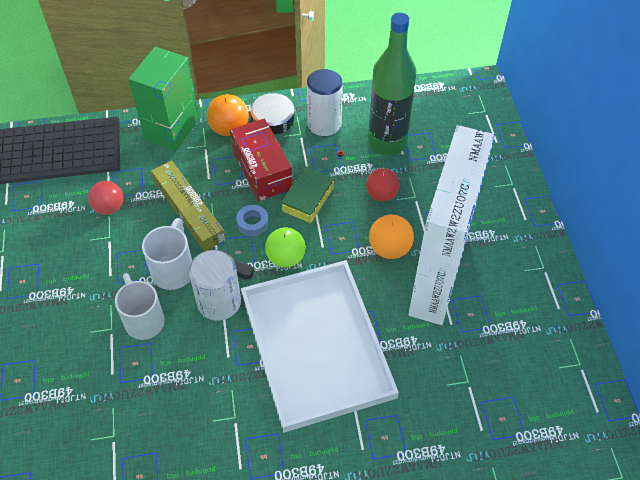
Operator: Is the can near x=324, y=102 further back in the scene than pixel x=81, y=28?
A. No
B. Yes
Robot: A. No
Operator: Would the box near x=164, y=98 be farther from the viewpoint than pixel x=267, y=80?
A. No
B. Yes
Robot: A. No
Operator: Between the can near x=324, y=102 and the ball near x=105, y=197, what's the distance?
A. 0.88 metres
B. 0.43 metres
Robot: B. 0.43 metres
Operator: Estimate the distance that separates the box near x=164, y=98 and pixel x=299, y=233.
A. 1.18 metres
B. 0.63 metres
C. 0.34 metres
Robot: C. 0.34 metres
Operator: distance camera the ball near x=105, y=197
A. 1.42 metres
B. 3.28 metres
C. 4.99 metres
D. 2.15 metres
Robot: A. 1.42 metres
